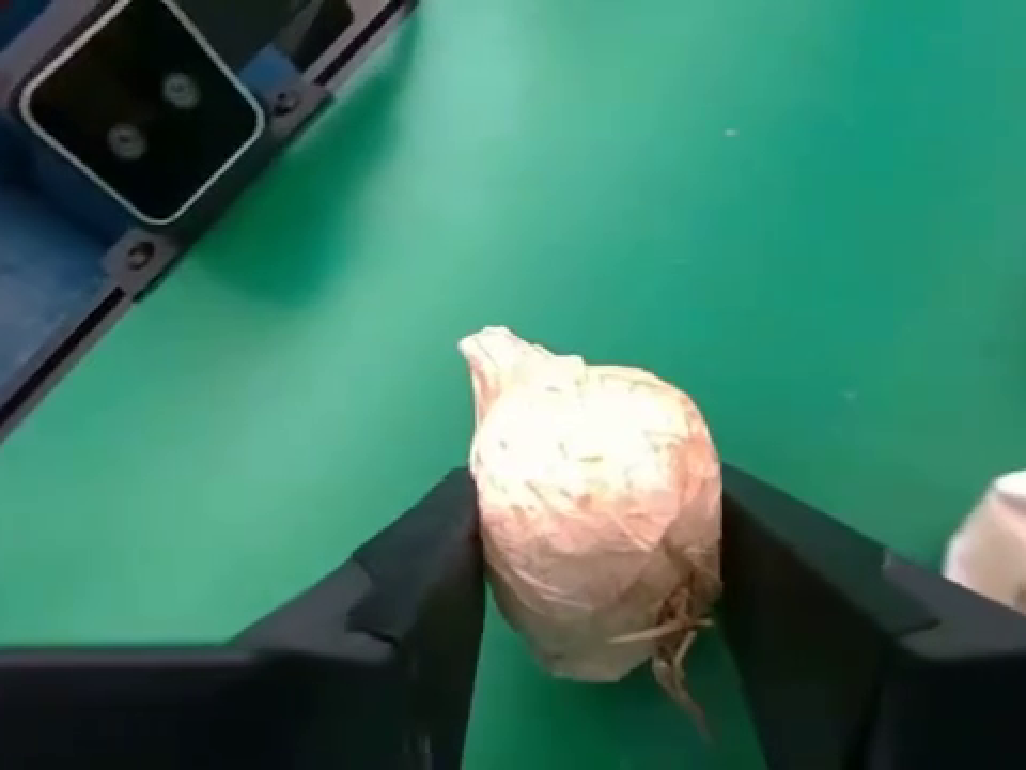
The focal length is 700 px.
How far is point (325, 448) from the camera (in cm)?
15.9
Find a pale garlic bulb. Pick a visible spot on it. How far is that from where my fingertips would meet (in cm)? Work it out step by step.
Where the fingertips would meet: pixel (580, 505), depth ≈ 10.9 cm
Pale garlic bulb: pixel (595, 469), depth ≈ 8.6 cm
Forward = object depth - fingertip depth = 8.6 - 10.9 = -2.3 cm
Right of the fingertips ≈ 0.0 cm
Down from the fingertips ≈ -0.8 cm
Distance = √(forward² + right² + down²) = √((-2.3)² + 0.0² + (-0.8)²) = 2.4 cm
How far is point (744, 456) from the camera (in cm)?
12.6
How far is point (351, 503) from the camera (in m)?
0.15
